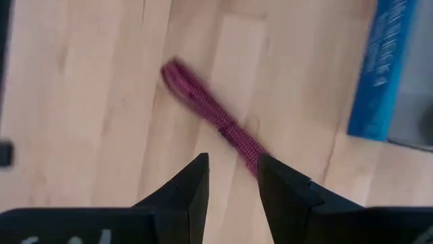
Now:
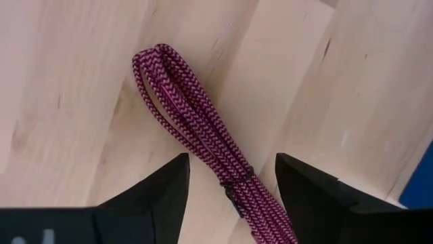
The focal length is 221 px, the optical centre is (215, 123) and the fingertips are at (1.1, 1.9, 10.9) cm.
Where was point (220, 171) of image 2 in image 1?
[218, 123]
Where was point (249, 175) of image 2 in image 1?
[236, 124]
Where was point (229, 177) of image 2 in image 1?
[223, 126]
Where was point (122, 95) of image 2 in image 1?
[156, 92]
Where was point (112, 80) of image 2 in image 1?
[150, 84]
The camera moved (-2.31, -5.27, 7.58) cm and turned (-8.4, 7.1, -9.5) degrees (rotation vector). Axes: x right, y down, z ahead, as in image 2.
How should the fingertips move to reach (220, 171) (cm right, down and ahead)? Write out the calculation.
Match in image 1: (218, 123)
Lens distortion: small
Corrected for the turn = (218, 123) rotated by (8.4, -7.1, 9.5) degrees = (193, 89)
Parallax in y = 89 - 171 = -82 px
Pixels from centre = 89 - 123 = -34 px
Depth = (focal length · move down - pixels from centre · move ahead) / parallax = (221 · (-5.27) - (-34) · 7.58) / (-82) = (-1164.67 - (-257.72)) / (-82) = -906.95 / (-82) = 11.1 cm
Right of the camera = (x - centre x) · depth / focal length = (220 - 215) · 11.1 / 221 = 0.3 cm
Down from the camera = (y - centre y) · depth / focal length = (171 - 123) · 11.1 / 221 = 2.4 cm
From the fingertips = (right, down, depth) - fingertips = (0.3, 2.4, 11.1) - (1.1, 1.9, 10.9) = (-0.8, 0.5, 0.2) cm
Between the fingers? yes
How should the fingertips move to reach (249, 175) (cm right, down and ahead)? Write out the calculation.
Match in image 1: (236, 124)
Lens distortion: small
Corrected for the turn = (236, 124) rotated by (8.4, -7.1, 9.5) degrees = (211, 93)
Parallax in y = 93 - 175 = -82 px
Pixels from centre = 93 - 123 = -30 px
Depth = (focal length · move down - pixels from centre · move ahead) / parallax = (221 · (-5.27) - (-30) · 7.58) / (-82) = (-1164.67 - (-227.4)) / (-82) = -937.27 / (-82) = 11.4 cm
Right of the camera = (x - centre x) · depth / focal length = (249 - 215) · 11.4 / 221 = 1.8 cm
Down from the camera = (y - centre y) · depth / focal length = (175 - 123) · 11.4 / 221 = 2.7 cm
From the fingertips = (right, down, depth) - fingertips = (1.8, 2.7, 11.4) - (1.1, 1.9, 10.9) = (0.7, 0.8, 0.5) cm
Between the fingers? yes
